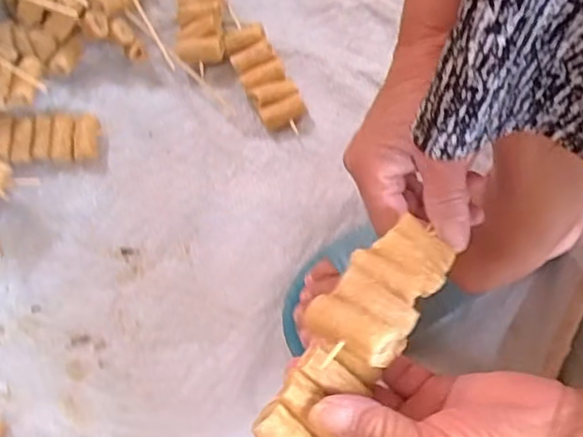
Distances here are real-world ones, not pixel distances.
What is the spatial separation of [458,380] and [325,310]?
0.314 ft

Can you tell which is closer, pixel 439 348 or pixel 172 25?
pixel 439 348

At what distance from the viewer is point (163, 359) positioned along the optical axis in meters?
0.449

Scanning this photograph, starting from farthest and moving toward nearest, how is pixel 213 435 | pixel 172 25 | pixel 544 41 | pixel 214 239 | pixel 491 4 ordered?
pixel 172 25, pixel 214 239, pixel 213 435, pixel 544 41, pixel 491 4

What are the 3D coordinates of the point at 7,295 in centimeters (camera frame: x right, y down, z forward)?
(-21.5, 5.9, 46.7)

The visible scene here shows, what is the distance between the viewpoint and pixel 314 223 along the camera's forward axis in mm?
488

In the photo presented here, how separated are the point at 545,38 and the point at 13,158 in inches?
16.31

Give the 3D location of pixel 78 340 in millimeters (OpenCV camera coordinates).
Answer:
(-157, 90, 454)

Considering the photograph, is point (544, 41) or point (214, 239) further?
point (214, 239)

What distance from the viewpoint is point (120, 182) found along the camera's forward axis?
503mm

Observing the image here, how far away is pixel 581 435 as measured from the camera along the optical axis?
0.250m

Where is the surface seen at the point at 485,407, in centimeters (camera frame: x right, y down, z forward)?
(8.7, 8.5, 27.1)

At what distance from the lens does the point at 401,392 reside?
12.91 inches

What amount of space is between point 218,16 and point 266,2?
0.237ft

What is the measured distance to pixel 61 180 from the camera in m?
0.501

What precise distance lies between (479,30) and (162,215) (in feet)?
1.088

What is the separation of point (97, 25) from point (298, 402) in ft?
1.183

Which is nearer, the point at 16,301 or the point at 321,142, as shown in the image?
the point at 16,301

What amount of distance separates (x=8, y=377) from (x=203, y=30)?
31.5 cm

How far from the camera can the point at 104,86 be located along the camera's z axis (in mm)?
526

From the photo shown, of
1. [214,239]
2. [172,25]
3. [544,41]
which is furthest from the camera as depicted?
[172,25]

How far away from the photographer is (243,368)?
17.67 inches

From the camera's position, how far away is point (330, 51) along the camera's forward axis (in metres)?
0.550
